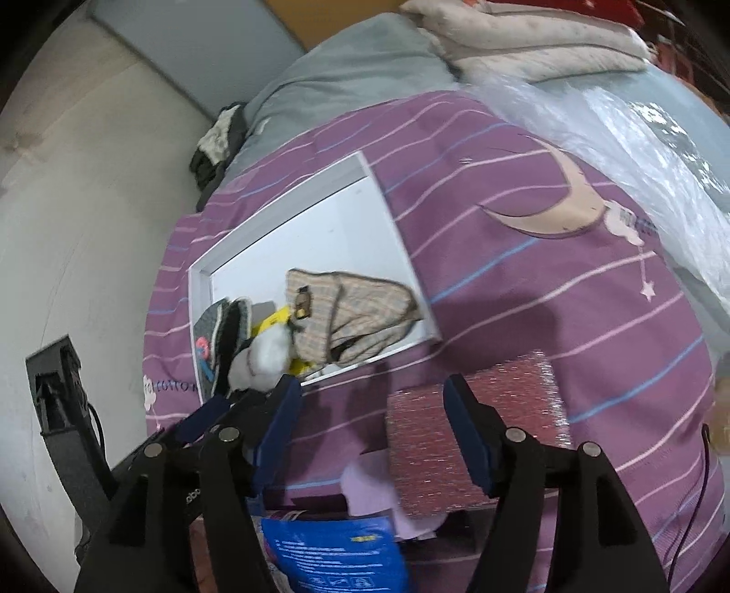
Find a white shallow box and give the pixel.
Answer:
(393,219)

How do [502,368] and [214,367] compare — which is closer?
[502,368]

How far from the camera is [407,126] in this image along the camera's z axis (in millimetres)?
275

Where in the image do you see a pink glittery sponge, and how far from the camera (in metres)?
[428, 449], 0.136 metres

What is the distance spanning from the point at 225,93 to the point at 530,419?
1164 mm

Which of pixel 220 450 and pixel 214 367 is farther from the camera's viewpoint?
pixel 214 367

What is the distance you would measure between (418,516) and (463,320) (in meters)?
0.138

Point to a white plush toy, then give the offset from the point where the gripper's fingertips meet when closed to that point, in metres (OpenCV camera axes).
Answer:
[265,361], offset (-0.085, 0.007, 0.079)

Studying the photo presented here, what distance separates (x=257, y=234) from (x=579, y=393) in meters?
0.349

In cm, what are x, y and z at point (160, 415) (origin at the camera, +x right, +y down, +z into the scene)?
(-27.8, 14.5, 26.9)

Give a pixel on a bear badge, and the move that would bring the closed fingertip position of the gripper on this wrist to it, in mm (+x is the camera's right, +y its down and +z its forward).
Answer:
(303,303), offset (-57, -39, 96)

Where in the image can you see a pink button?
[202,346]

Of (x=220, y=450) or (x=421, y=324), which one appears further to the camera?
(x=421, y=324)

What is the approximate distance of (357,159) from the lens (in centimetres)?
25.3

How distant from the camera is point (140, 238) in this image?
47.7 centimetres

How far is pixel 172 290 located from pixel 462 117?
47.6 centimetres

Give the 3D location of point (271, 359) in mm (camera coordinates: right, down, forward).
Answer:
(-79, 42, 207)

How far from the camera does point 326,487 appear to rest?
0.181m

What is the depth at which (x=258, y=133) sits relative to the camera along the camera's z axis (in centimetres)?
51.3

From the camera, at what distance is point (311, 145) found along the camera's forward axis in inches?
13.59

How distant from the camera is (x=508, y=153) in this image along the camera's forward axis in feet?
0.643

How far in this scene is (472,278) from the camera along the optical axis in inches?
8.06
